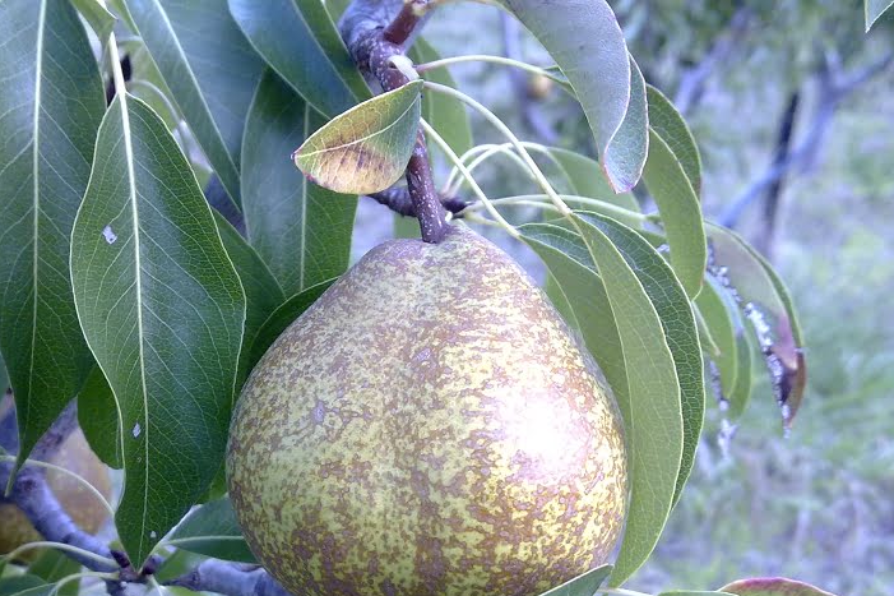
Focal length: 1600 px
Checking: how far is the ripe pear at 426,444 from my camera right now (centimeters)? Reply in plain English. The ripe pear at 426,444 has a depth from the camera of 30.2 centimetres.
Checking: how far is the green leaf at 158,318 from my camera right now (centimeters)? Reply in plain English. The green leaf at 158,318 has a depth from the camera of 33.1 centimetres.
Checking: how far is the yellowing leaf at 365,143 from my camera right now (centimeters)? Reply in plain English. The yellowing leaf at 365,143 has a depth from the camera of 30.3 centimetres.
Checking: how far is the spot at pixel 570,504 from my camera right now (centimeters)? Reply in plain English. The spot at pixel 570,504 has a depth from the camera of 30.7 centimetres.
Checking: how far is the spot at pixel 98,278 from my camera right now (centimeters)? Reply in plain English. The spot at pixel 98,278 has a depth from the camera of 32.4 centimetres.
Checking: how far is the spot at pixel 586,525 from my camera right now (centimeters)? Reply in plain English. The spot at pixel 586,525 has a depth from the camera of 31.1 centimetres.
What's the depth of the spot at pixel 407,472 in this frame (centimeters)? Reply in plain English. The camera is separated from the spot at pixel 407,472 by 30.2 centimetres.
how far is the green leaf at 158,318 from the yellowing leaf at 365,143 in real life
Answer in centimeters. Reply in plain English. The actual distance between the yellowing leaf at 365,143 and the green leaf at 158,318 is close to 5.9 centimetres.
